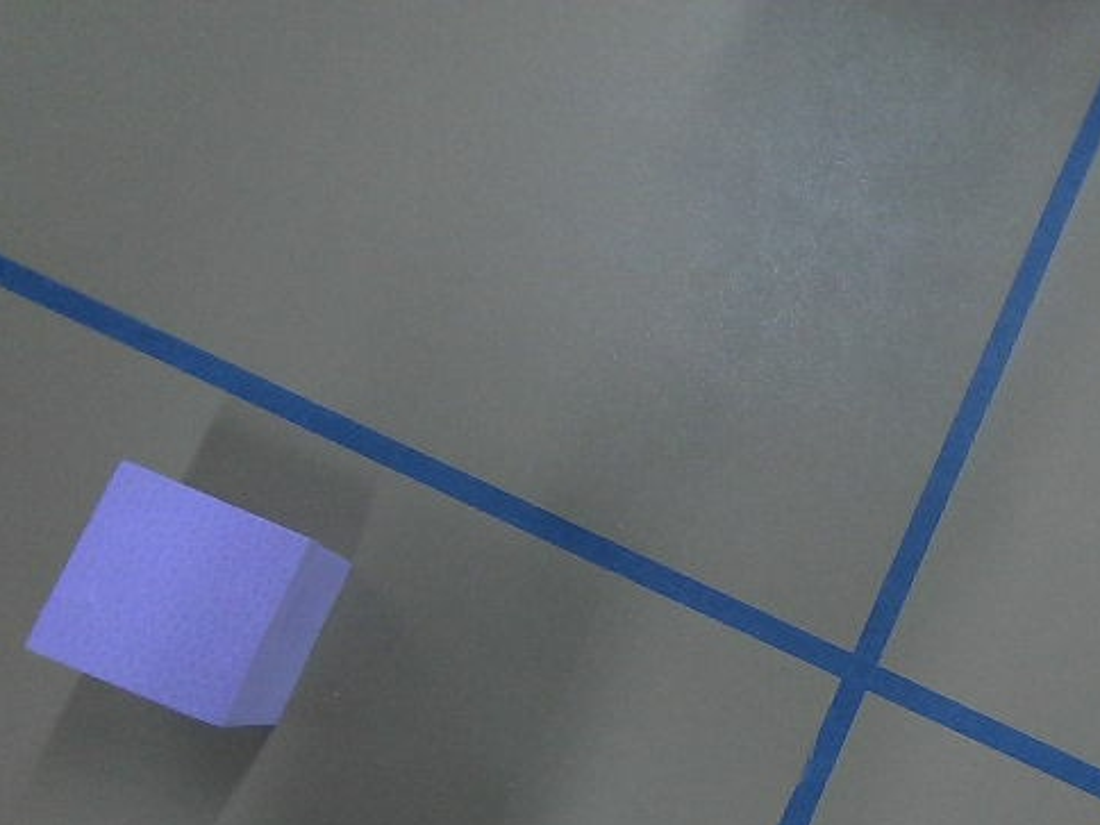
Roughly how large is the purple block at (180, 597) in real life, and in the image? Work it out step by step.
Physical size ≈ 7.7 cm
Edge pixels: (73, 552), (307, 652)
Apparent size = √((307 - 73)² + (652 - 552)²) = 254 px
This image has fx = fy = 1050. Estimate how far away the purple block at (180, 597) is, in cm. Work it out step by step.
Depth = focal length · physical size / apparent size = 1050 · 7.7 / 254 = 31.8 cm
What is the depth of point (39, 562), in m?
0.360
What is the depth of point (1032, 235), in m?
0.417
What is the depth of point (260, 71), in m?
0.392
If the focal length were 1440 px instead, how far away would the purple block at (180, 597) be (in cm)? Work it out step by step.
Depth = focal length · physical size / apparent size = 1440 · 7.7 / 254 = 43.7 cm
